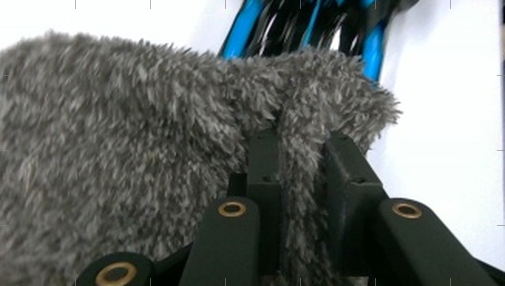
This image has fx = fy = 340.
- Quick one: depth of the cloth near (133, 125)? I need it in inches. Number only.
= 3.9
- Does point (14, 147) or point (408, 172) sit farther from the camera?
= point (408, 172)
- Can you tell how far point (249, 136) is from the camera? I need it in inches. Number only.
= 3.6
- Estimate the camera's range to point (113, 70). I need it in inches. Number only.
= 4.0
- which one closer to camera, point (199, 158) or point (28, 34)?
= point (199, 158)
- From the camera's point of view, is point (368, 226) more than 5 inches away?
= No.
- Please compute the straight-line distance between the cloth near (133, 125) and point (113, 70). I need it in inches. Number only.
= 0.7
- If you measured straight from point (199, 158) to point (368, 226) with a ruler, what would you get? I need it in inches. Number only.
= 1.9
